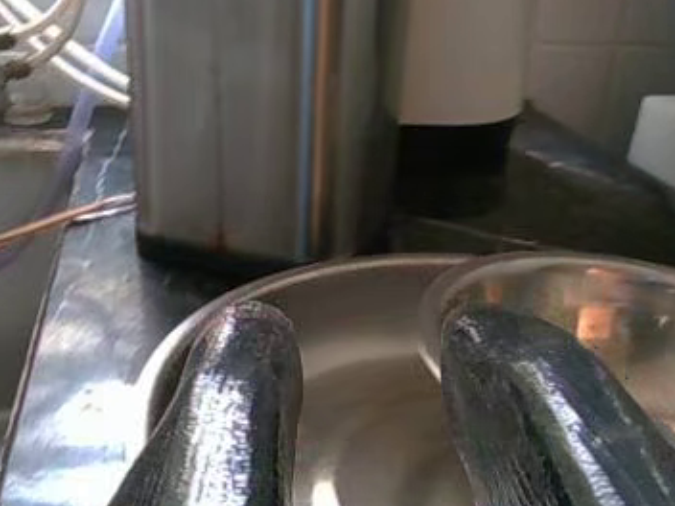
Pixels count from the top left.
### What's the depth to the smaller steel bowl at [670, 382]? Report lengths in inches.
9.6 inches

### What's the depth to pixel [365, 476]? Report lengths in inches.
9.2 inches

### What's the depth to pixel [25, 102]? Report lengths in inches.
20.9 inches

